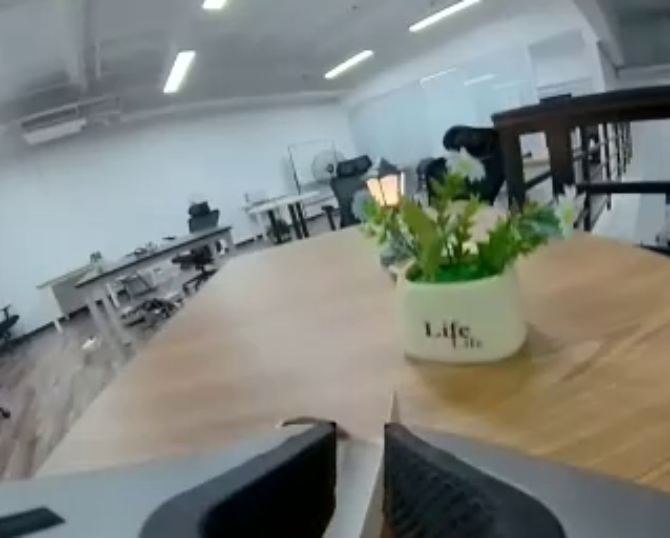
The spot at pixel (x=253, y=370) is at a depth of 0.35 m.
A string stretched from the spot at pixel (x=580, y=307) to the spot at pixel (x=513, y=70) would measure 5.29 m.
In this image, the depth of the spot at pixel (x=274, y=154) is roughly 5.59 m.
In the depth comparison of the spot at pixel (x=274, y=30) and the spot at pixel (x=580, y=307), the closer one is the spot at pixel (x=580, y=307).
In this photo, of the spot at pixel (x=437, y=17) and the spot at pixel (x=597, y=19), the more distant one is the spot at pixel (x=437, y=17).
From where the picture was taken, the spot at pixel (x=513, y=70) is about 3.85 m away.
